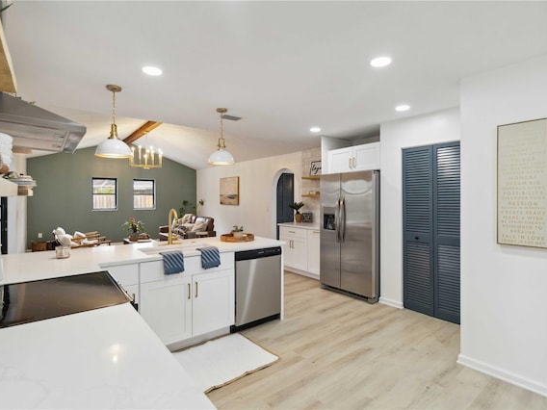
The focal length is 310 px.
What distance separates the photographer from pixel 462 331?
2551 mm

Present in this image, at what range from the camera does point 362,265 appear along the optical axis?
4.08 meters

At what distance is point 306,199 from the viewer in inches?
241

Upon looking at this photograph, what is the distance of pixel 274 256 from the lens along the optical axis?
3393 mm

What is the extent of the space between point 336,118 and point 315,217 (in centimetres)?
264

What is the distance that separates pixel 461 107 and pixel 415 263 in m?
1.90

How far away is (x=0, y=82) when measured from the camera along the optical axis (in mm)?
1214

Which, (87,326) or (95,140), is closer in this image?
(87,326)

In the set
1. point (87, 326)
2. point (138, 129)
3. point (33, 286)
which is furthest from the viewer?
point (138, 129)

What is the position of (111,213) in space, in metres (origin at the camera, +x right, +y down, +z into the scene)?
(-4.75, 0.24, 8.92)

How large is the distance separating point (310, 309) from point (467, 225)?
6.76 feet

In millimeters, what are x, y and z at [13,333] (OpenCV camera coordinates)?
(-942, 465, 1099)

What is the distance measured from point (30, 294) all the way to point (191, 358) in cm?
148

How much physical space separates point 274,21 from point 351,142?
362cm

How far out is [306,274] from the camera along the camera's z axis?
545cm

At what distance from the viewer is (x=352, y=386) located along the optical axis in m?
2.23

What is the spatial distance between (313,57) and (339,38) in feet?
0.93

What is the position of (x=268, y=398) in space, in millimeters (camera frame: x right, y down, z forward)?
(-36, 1327, 2090)

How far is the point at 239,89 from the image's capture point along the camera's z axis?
2.75 metres

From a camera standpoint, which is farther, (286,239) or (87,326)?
(286,239)

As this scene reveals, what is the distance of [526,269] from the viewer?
220 centimetres

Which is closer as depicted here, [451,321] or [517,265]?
[517,265]

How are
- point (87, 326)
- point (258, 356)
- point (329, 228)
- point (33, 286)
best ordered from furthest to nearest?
1. point (329, 228)
2. point (258, 356)
3. point (33, 286)
4. point (87, 326)
